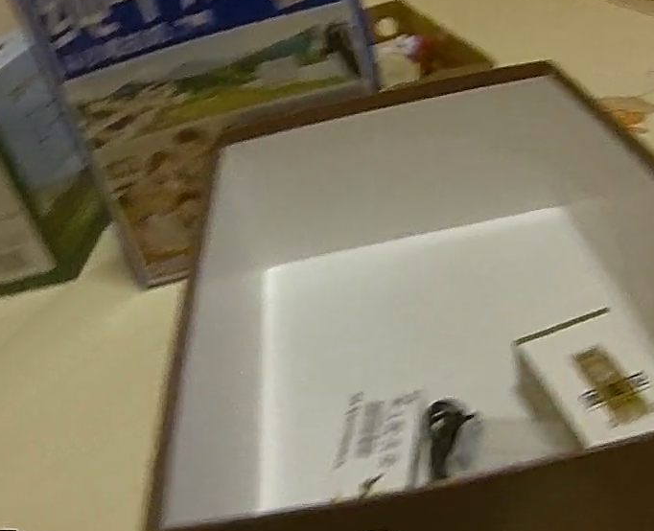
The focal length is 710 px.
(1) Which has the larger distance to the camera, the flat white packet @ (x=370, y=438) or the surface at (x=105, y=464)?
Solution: The surface at (x=105, y=464)
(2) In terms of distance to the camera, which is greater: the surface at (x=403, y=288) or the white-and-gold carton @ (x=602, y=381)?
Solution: The surface at (x=403, y=288)
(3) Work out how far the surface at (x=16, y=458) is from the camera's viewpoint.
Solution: Approximately 440 millimeters
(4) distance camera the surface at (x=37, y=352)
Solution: Approximately 544 millimeters
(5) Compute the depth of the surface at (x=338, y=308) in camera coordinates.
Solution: Approximately 494 millimeters
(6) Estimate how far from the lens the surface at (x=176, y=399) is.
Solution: Approximately 268 millimeters
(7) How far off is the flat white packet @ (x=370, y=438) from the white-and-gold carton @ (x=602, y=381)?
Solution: Approximately 120 millimeters
